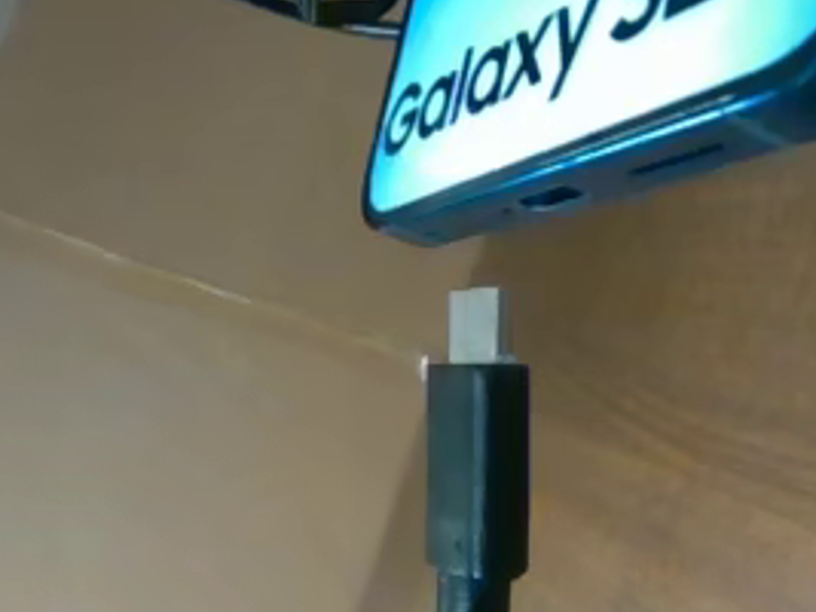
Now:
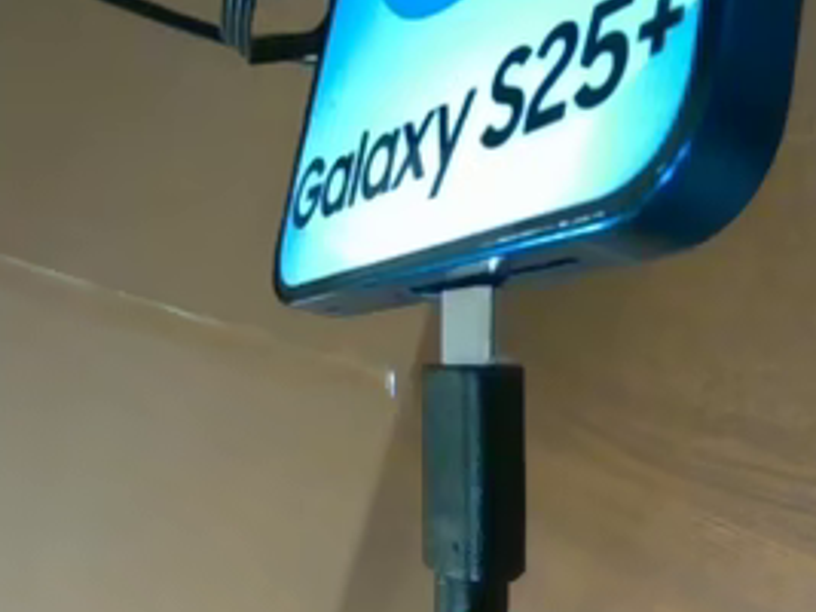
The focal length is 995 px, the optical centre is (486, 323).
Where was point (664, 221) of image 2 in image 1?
moved
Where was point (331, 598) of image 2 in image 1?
[358, 583]
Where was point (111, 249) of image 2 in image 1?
[149, 225]
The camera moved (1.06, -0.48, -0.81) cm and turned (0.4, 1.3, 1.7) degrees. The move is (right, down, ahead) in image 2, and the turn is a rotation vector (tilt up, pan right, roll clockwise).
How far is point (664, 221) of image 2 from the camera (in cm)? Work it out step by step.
Same point in image 1: it moved, so can't triangulate
Estimated depth ≈ 6.8 cm
